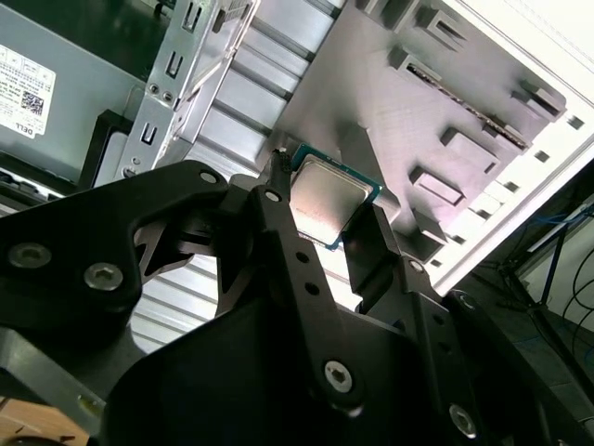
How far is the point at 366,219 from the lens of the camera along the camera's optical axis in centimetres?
14.6

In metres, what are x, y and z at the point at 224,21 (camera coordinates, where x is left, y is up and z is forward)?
(0.035, 0.096, 0.177)

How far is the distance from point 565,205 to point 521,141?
124.1 cm

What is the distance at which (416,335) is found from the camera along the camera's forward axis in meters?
0.089

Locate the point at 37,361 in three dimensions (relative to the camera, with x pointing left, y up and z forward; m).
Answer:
(0.043, -0.024, 0.061)

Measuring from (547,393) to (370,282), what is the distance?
5.8 centimetres

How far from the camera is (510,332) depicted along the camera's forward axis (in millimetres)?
1743

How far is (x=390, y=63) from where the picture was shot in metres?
0.317

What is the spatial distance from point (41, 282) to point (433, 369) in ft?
0.254

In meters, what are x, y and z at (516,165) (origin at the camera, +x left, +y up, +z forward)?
(-0.225, 0.055, 0.372)

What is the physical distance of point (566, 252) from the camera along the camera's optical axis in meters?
1.294

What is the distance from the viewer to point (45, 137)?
0.200 m

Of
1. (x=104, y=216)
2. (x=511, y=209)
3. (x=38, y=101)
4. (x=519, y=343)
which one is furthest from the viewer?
(x=519, y=343)

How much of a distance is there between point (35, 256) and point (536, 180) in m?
0.438

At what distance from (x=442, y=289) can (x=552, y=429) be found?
0.404 metres

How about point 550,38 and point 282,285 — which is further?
point 550,38

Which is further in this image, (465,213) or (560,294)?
(560,294)

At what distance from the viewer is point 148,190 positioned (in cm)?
9.4

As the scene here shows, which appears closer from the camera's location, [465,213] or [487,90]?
[487,90]

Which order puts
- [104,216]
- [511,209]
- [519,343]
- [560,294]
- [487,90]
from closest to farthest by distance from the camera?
1. [104,216]
2. [487,90]
3. [511,209]
4. [560,294]
5. [519,343]

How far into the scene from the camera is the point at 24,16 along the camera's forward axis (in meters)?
0.169

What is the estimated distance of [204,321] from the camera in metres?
0.504

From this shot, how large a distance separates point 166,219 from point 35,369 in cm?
4.3
